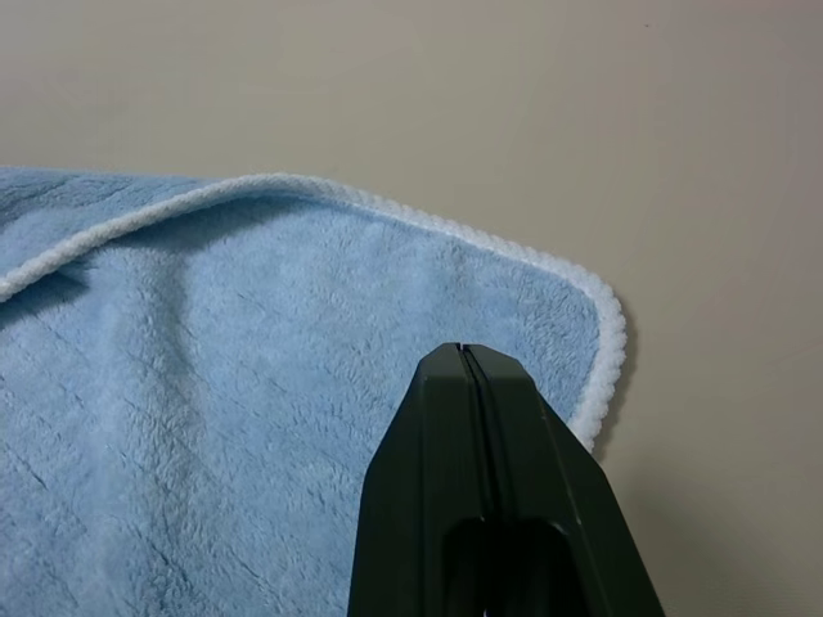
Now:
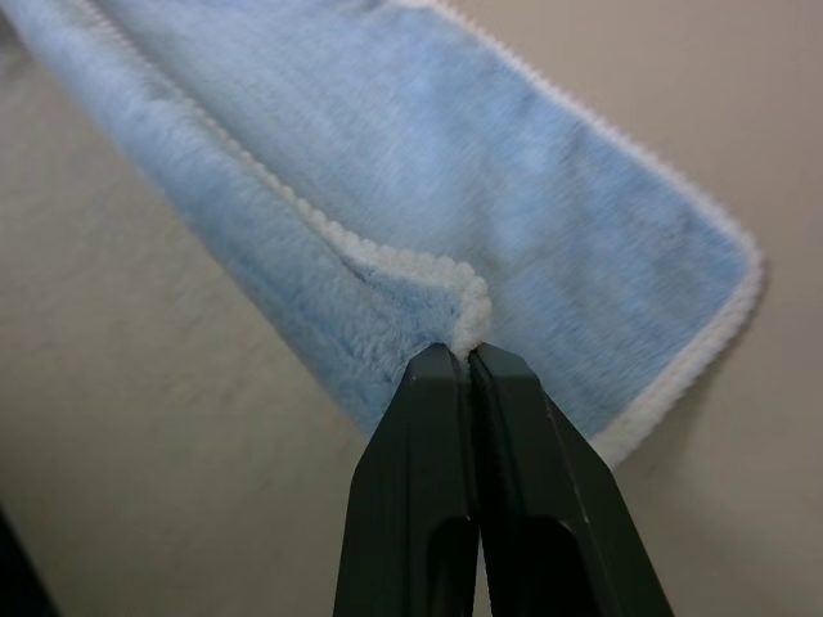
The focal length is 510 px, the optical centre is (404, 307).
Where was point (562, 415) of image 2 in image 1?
on the gripper
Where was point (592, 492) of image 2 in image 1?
on the gripper
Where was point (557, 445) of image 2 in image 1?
on the gripper
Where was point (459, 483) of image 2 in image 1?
on the gripper
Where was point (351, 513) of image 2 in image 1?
on the gripper
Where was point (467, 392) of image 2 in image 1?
on the gripper
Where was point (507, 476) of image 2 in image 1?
on the gripper
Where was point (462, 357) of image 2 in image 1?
on the gripper
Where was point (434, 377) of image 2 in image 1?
on the gripper
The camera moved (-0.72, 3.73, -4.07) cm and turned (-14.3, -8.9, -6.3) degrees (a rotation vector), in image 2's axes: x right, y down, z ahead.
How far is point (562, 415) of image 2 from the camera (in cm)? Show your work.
Match in image 1: it moves with the camera, so can't triangulate
Depth ~ 7.2 cm
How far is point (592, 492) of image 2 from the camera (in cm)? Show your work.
Match in image 1: it moves with the camera, so can't triangulate
Depth ~ 6.2 cm
